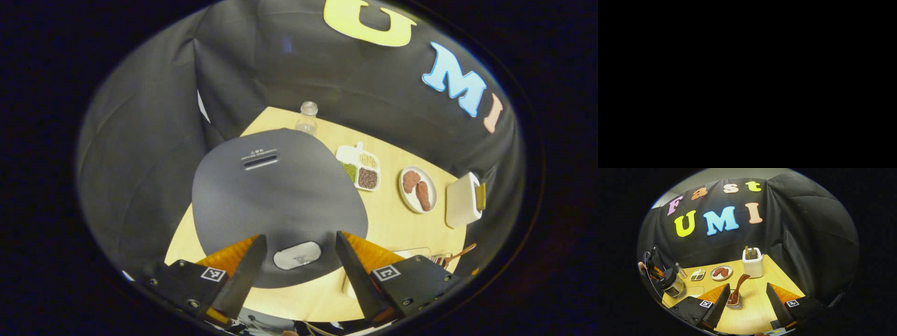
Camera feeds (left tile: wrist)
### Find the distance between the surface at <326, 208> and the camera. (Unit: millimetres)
178

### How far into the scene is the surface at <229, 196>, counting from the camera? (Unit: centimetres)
16.8

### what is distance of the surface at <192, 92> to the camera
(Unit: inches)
19.1

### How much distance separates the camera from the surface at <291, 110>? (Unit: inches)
25.6

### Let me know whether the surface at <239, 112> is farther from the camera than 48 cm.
yes

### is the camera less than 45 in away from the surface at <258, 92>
yes

